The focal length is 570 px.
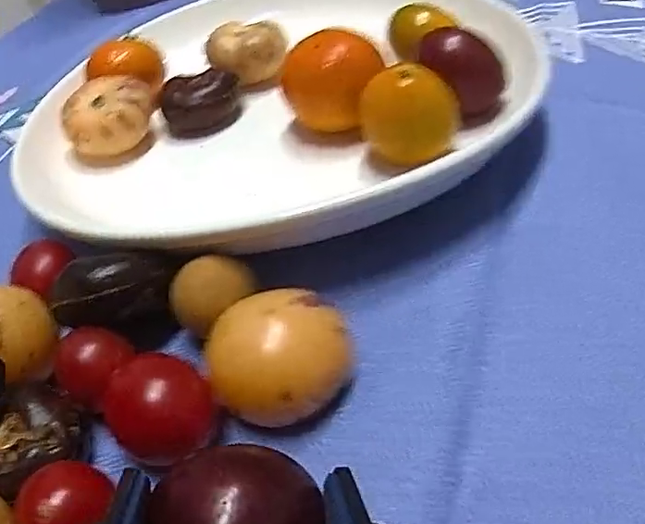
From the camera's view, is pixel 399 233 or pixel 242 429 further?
pixel 399 233

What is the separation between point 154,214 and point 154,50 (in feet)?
0.382

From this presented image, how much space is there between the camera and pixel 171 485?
10.8 cm

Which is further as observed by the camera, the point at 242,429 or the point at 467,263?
the point at 467,263

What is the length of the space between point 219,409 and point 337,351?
0.133 ft

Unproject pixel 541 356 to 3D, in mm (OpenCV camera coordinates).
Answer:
(65, 26, 158)

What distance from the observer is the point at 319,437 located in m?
0.150

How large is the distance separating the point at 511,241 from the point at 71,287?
14.9 centimetres

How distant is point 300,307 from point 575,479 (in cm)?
8.7

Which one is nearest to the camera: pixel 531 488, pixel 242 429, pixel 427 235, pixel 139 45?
pixel 531 488

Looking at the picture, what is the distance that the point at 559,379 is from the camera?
0.496 ft

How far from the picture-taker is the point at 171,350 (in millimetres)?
180

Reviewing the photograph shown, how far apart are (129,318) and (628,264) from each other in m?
0.167

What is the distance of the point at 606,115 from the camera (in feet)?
0.800

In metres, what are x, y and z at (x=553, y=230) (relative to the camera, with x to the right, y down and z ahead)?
(0.084, -0.013, 0.193)

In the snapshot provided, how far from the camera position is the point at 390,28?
0.256 m

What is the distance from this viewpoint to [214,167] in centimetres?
24.6

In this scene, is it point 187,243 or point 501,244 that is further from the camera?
point 501,244

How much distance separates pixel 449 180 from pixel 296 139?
0.090 m

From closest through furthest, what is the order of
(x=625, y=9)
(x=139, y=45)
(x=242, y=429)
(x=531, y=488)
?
(x=531, y=488) < (x=242, y=429) < (x=139, y=45) < (x=625, y=9)

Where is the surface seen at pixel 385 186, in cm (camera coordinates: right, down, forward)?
(1.9, -2.2, 16.6)

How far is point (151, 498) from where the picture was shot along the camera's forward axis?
111 mm

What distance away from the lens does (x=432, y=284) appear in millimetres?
185
